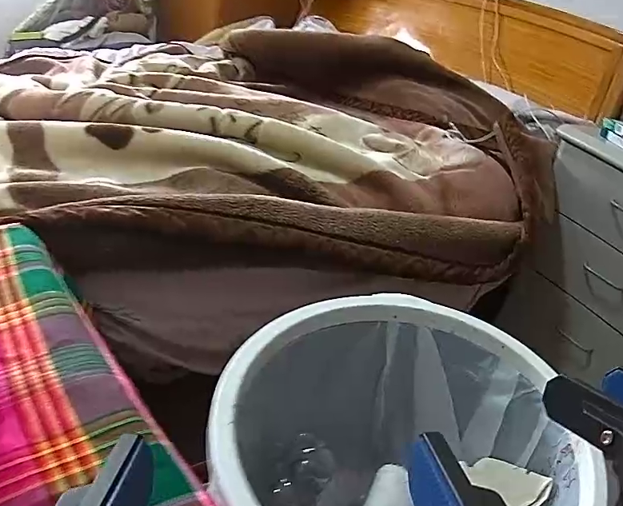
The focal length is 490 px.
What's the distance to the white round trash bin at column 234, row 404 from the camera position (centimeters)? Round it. 25 cm
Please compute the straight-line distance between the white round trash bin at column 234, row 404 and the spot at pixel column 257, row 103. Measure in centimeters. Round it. 74 cm
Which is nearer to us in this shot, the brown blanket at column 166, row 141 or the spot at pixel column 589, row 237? the brown blanket at column 166, row 141
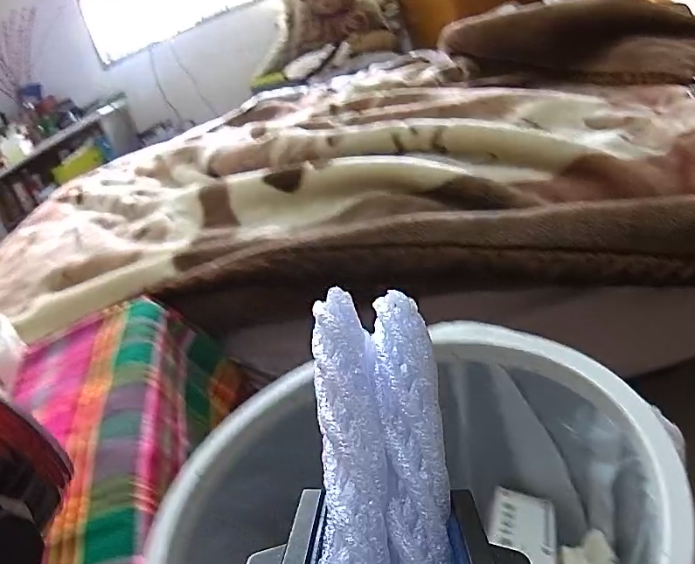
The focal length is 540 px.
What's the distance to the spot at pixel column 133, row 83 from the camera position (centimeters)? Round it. 243 cm
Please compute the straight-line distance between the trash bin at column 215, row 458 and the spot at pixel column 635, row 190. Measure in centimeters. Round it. 52 cm
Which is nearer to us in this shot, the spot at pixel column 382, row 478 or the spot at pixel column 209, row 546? the spot at pixel column 382, row 478
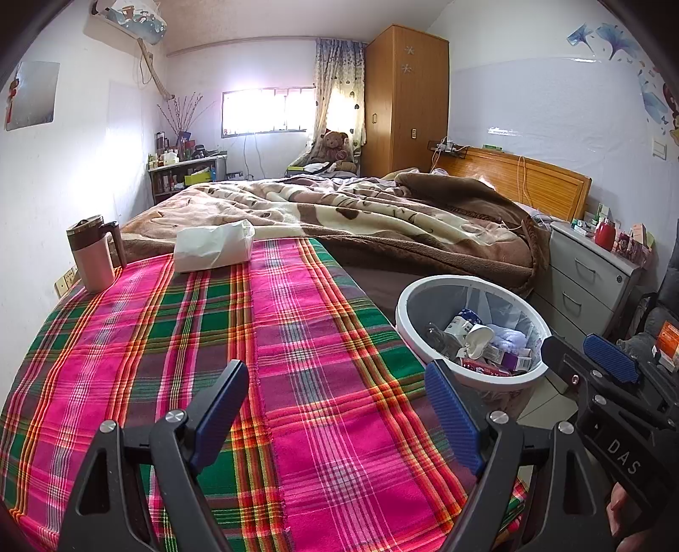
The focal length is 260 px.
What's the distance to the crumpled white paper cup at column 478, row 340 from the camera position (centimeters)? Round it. 30 cm
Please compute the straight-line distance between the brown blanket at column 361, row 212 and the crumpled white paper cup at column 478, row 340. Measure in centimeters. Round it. 59 cm
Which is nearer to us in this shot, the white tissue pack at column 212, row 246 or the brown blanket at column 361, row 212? the white tissue pack
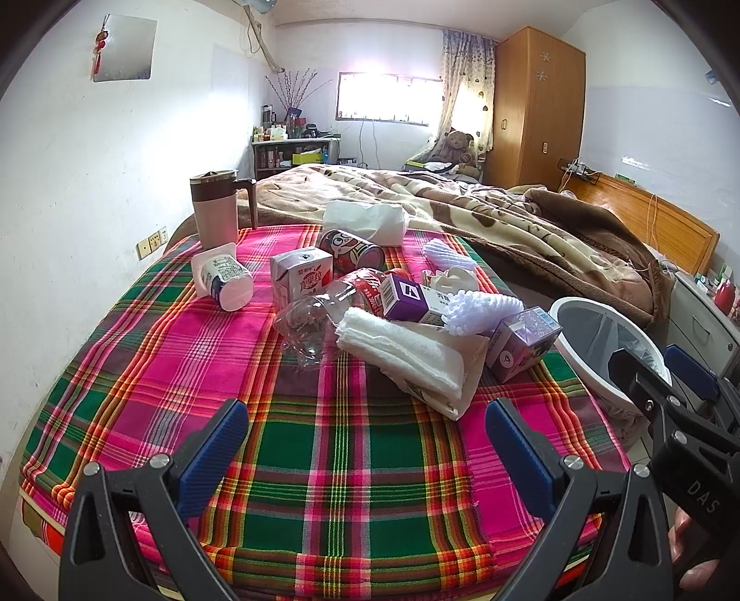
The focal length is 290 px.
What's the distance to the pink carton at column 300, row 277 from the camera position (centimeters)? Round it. 25 cm
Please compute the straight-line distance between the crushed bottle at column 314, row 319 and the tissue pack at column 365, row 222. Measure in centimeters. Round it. 26 cm
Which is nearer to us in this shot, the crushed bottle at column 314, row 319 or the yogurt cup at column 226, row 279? the crushed bottle
